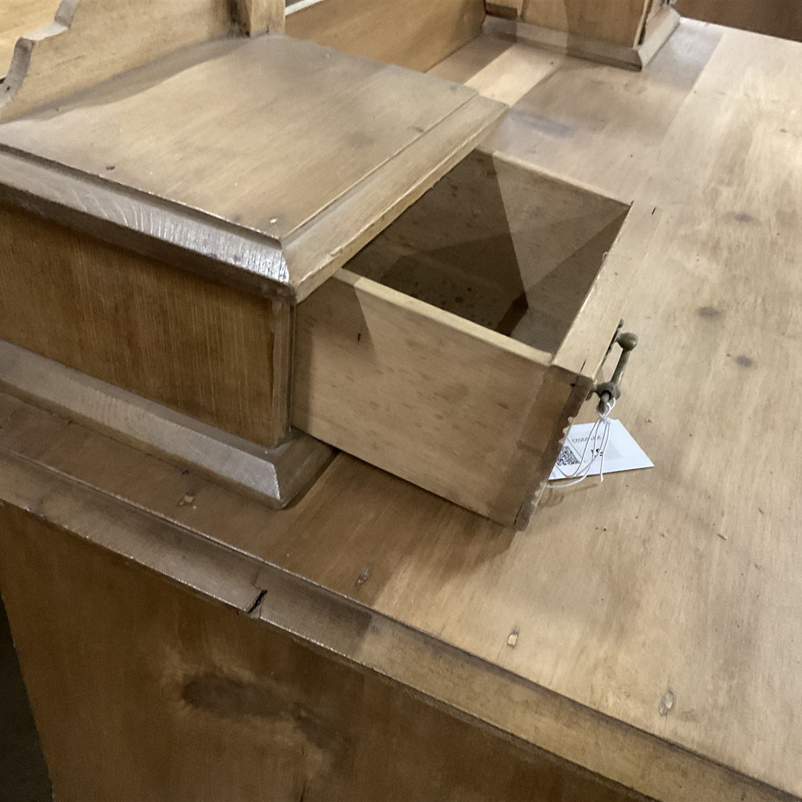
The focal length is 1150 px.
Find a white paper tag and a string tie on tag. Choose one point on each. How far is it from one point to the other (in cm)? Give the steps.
White paper tag: pixel (612, 452), depth ≈ 77.3 cm
String tie on tag: pixel (597, 445), depth ≈ 77.3 cm
Gap in the image plane ≈ 1.1 cm
Depth gap = 77.3 − 77.3 = 0.0 cm
Total distance = √(gap in the image plane² + depth gap²) = √(1.1² + 0.0²) = 1.1 cm
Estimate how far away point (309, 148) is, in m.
0.673
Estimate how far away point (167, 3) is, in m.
0.730
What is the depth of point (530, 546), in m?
0.705
